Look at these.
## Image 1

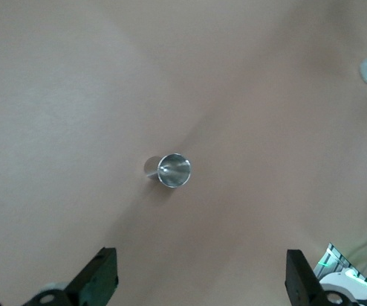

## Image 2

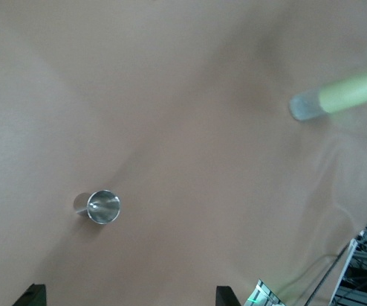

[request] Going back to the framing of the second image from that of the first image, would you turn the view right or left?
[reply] Right.
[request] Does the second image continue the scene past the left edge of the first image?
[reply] No.
